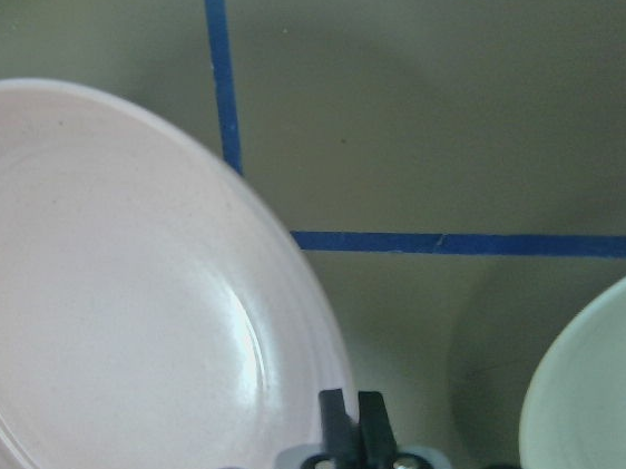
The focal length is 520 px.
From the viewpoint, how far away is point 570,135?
0.686 ft

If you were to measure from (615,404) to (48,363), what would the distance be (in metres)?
0.247

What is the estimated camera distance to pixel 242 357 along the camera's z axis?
0.600 feet

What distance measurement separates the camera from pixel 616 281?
0.726 ft

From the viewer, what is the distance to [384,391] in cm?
27.5

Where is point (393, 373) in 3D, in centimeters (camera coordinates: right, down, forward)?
(4.2, 7.3, 27.0)

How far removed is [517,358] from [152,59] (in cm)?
22.8

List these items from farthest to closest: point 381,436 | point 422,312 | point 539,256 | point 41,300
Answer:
point 422,312
point 539,256
point 41,300
point 381,436

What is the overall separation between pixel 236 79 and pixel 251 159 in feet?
0.125

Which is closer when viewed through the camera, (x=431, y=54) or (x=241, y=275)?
(x=241, y=275)

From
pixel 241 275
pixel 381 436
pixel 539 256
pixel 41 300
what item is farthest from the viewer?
pixel 539 256

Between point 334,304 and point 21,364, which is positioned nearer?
point 21,364

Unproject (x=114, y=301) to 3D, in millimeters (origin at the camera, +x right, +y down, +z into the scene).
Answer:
(-74, 25, 193)

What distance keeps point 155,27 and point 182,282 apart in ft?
0.445

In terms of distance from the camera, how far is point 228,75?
243 millimetres

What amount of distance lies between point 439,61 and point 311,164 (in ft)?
0.238

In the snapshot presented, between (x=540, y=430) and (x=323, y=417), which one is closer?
(x=323, y=417)

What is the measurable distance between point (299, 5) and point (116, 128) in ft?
0.357

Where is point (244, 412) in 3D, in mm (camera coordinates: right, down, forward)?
(-25, 66, 190)

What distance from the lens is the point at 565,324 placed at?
23.4 cm

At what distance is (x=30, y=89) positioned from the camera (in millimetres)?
152

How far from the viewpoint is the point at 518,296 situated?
0.776 ft

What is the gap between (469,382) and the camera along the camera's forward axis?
25.8cm
